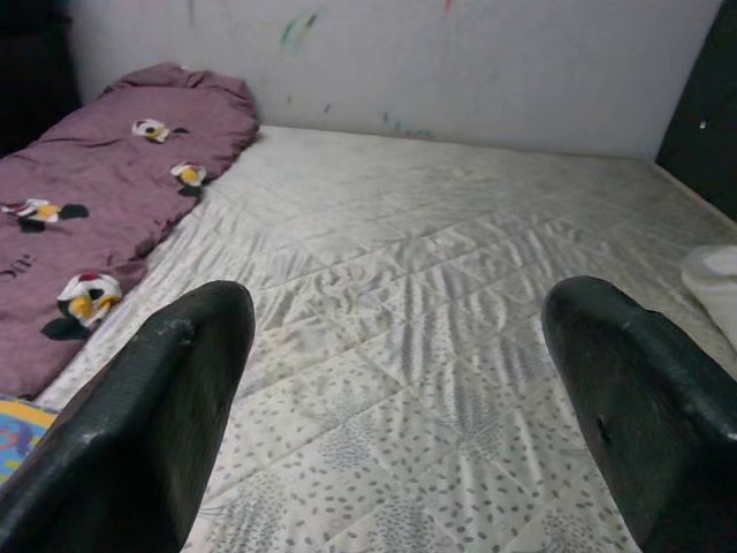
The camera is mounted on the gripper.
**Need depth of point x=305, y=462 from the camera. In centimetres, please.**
48.7

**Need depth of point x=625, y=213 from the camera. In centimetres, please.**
109.0

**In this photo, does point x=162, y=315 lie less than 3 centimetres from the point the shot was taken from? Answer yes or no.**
No

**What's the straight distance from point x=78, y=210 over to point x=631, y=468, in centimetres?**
100.5

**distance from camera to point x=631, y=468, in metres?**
0.071

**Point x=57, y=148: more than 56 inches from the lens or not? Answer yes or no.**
No

